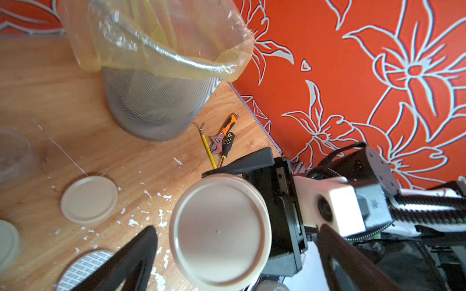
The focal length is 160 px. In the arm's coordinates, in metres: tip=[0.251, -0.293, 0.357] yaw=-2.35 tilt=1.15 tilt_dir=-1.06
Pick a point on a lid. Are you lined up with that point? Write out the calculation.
Lid: at (220, 232)
Going straight down, the gripper lands at: (215, 237)
Offset right in the image: about 0.003 m
Offset up in the image: about 0.003 m
Image right, in the arm's axes = (cos(yaw), sin(yaw)) = (cos(-2.35), sin(-2.35)) = (-0.703, -0.711)
Image up, in the arm's axes = (-sin(yaw), cos(yaw)) = (0.711, -0.703)
Move = offset right * image right + offset up * image up = 0.003 * (-0.703, -0.711) + 0.003 * (0.711, -0.703) = (0.000, -0.004) m
Goal = tip + move = (0.251, -0.293) + (0.000, -0.004) = (0.251, -0.297) m
Distance to move = sqrt(0.000^2 + (-0.004)^2) = 0.004 m
Lined up (within 0.02 m)? 0.004 < 0.02, so yes
